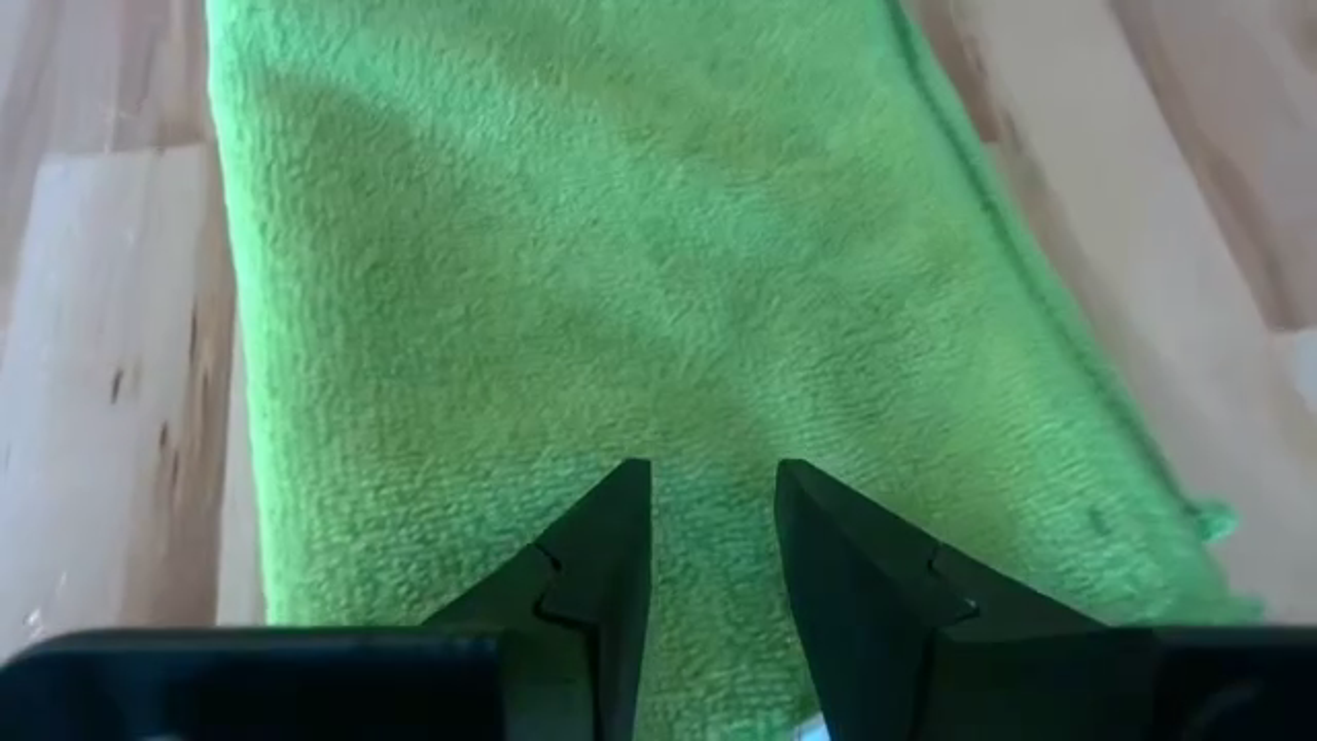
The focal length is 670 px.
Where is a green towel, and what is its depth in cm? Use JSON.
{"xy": [628, 233], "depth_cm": 13.8}
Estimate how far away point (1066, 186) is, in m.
0.155
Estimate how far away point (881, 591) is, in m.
0.068
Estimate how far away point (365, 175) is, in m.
0.137
